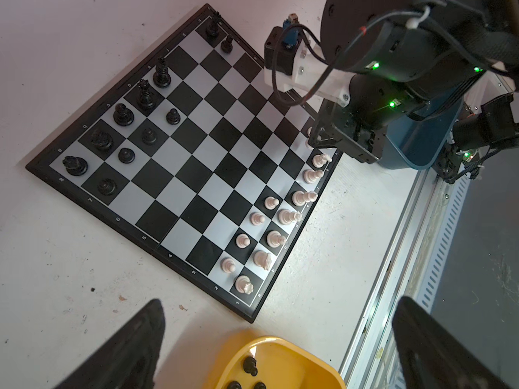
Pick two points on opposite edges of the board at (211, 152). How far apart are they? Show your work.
Actual span ≈ 28.5 cm
Edges: (114, 85), (308, 218)
Span in the image = √((308 - 114)² + (218 - 85)²) = 235 px
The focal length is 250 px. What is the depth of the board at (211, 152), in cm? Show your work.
Distance = focal length · actual span / span in the image = 250 · 28.5 / 235 = 30.3 cm
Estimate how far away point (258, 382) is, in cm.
30.9
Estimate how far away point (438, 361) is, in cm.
6.6
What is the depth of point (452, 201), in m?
0.524
